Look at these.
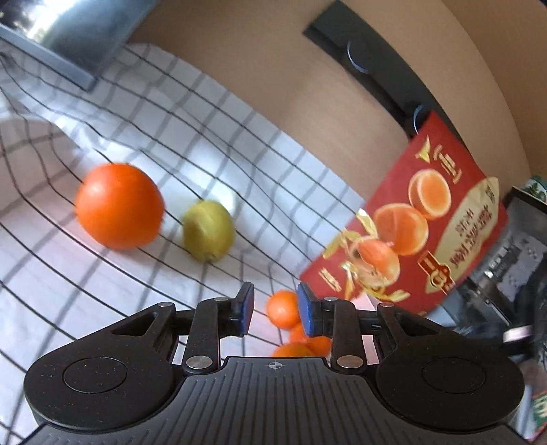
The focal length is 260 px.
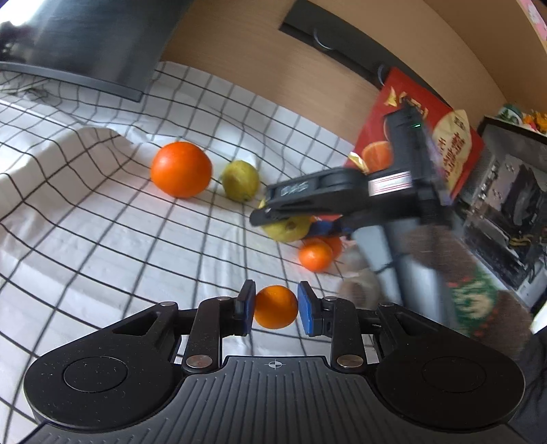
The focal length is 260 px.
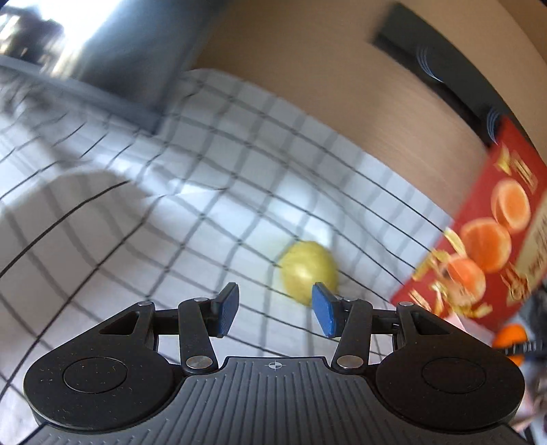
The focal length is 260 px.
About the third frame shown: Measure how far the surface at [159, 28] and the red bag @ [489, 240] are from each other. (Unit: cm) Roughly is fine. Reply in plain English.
About 46 centimeters.
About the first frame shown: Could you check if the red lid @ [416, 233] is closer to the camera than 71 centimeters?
yes
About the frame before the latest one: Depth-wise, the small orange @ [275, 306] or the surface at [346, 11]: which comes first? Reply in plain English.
The small orange @ [275, 306] is the nearer one.
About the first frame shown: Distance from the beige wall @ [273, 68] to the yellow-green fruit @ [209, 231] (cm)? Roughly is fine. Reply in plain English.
Just about 25 centimeters.
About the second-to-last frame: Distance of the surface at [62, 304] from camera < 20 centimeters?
yes
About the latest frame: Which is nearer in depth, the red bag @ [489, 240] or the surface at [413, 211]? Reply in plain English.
Closer: the red bag @ [489, 240]
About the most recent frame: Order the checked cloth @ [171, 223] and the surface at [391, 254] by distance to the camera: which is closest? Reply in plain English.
The checked cloth @ [171, 223] is nearer the lens.
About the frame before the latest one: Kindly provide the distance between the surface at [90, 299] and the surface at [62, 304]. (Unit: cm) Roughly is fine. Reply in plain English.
Looks like 2 centimeters.
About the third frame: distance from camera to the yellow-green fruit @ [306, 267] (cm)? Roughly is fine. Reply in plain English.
24 centimeters, roughly.
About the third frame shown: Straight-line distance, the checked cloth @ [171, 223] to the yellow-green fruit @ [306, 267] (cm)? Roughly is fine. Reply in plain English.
approx 14 centimeters
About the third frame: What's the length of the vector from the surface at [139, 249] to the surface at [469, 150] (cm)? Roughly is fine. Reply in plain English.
That's roughly 46 centimeters.
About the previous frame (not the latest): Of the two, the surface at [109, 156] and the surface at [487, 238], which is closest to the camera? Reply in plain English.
The surface at [109, 156].
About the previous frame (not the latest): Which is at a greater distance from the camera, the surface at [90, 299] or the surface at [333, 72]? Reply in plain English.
The surface at [333, 72] is further away.
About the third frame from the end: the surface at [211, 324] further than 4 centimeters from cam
yes
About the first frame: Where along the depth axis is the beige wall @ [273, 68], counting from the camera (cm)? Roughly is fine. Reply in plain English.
Maybe 32 centimeters.
